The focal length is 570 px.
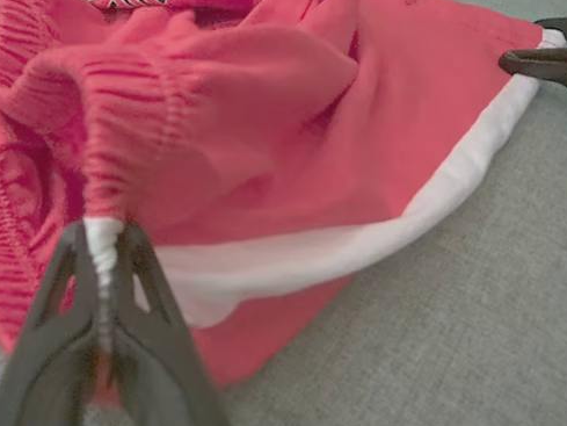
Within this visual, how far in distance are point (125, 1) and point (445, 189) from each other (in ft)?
0.490

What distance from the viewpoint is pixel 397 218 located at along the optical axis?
190 mm

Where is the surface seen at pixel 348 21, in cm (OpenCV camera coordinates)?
(2.4, -7.3, 23.0)

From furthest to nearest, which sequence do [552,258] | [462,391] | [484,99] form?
[484,99], [552,258], [462,391]

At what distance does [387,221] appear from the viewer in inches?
7.36

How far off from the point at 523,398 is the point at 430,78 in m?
0.140

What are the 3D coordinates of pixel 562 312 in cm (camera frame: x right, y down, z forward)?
(8.0, 3.0, 20.1)

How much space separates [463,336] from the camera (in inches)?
7.14

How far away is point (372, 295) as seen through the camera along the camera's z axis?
0.182 meters

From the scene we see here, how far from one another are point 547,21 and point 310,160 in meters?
0.207

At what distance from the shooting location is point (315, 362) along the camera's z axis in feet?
0.523

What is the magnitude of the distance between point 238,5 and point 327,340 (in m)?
0.136

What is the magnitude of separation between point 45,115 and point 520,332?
0.482 ft

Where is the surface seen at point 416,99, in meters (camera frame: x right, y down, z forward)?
(0.050, -0.045, 0.248)

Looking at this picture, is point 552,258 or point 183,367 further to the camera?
point 552,258

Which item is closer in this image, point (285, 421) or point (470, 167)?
point (285, 421)

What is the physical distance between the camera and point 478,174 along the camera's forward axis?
22.3cm

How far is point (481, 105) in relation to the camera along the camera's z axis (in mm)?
262

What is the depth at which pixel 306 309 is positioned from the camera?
0.166 m

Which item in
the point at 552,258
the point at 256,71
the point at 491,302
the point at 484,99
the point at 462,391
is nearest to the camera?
the point at 256,71

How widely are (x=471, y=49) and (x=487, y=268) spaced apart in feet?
0.450

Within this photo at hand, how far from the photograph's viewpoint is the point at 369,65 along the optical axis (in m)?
0.232

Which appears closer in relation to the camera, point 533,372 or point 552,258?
point 533,372
